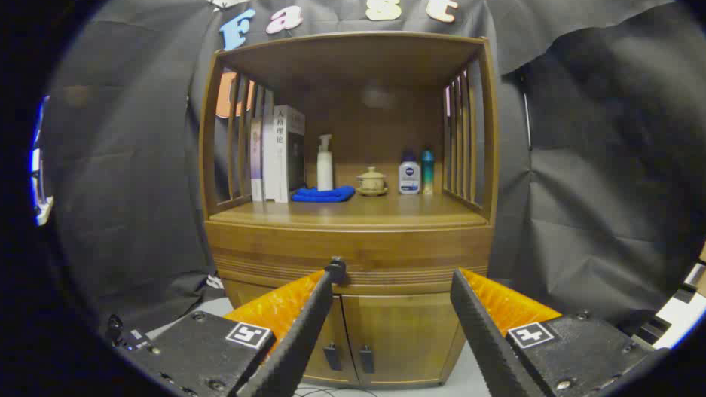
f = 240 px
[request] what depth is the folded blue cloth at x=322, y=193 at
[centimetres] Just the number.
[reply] 60.0
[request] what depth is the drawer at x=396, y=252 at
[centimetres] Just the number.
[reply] 38.7
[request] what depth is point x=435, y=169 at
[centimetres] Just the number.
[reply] 69.3
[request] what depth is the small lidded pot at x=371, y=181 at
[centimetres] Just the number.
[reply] 64.9
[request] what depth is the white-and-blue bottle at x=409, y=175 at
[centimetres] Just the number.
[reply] 67.4
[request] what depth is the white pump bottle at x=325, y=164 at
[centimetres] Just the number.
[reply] 68.4
